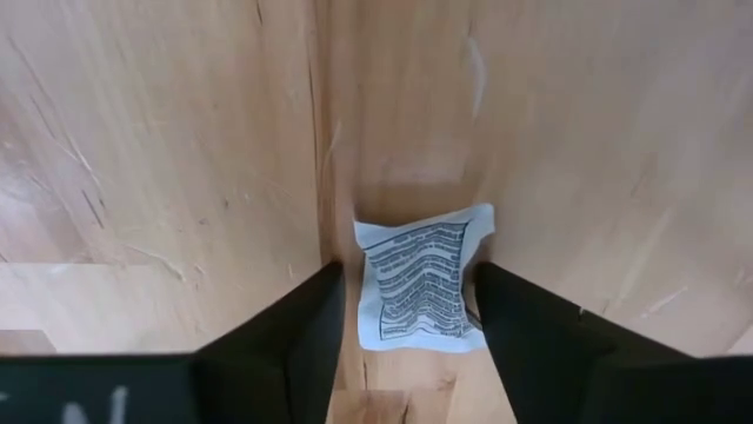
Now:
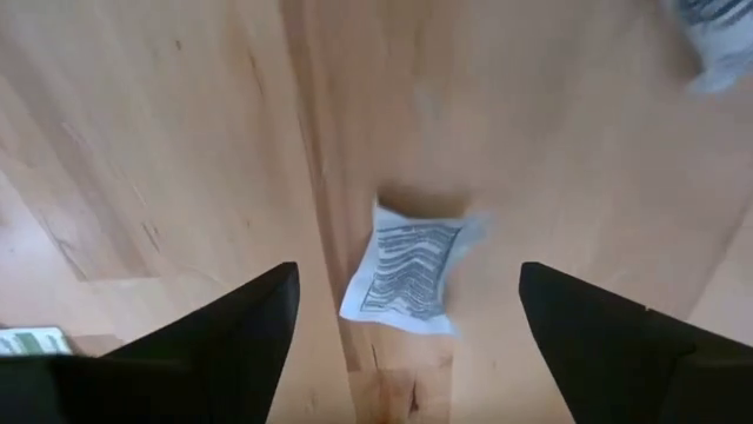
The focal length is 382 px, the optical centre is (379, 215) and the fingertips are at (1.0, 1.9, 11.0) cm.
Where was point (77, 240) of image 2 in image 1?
out of view
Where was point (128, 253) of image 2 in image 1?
[63, 231]
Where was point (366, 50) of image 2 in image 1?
out of view
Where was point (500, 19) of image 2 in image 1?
out of view
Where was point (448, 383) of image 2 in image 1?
[446, 408]
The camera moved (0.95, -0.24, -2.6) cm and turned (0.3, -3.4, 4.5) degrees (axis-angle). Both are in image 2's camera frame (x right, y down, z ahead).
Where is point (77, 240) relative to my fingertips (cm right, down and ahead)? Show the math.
In image 1: out of view, so can't triangulate
Depth by eye: about 12.7 cm
Right of the camera: about -10.2 cm
Down from the camera: about 0.9 cm
From the fingertips = (right, down, depth) - fingertips = (-10.2, 0.9, 12.7) - (1.0, 1.9, 11.0) = (-11.2, -1.0, 1.7) cm
Would closing now pinch that exact spot? no
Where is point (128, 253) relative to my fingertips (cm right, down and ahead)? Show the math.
In image 1: (63, 231)
Lens distortion: small
Without the rotation = (63, 231) rotated by (-0.3, 3.4, -4.5) degrees = (101, 255)
Disparity in x = 101 - 128 = -27 px
Pixels from centre = 101 - 379 = -278 px
Depth = (focal length * move right - pixels from centre * move ahead) / disparity = (382 * 0.95 - (-278) * (-2.6)) / (-27) = (362.9 - 722.8) / (-27) = -359.9 / (-27) = 13.3 cm
Right of the camera = (x - centre x) * depth / focal length = (128 - 379) * 13.3 / 382 = -8.7 cm
Down from the camera = (y - centre y) * depth / focal length = (253 - 215) * 13.3 / 382 = 1.3 cm
From the fingertips = (right, down, depth) - fingertips = (-8.7, 1.3, 13.3) - (1.0, 1.9, 11.0) = (-9.7, -0.6, 2.3) cm
Would closing now pinch that exact spot? no
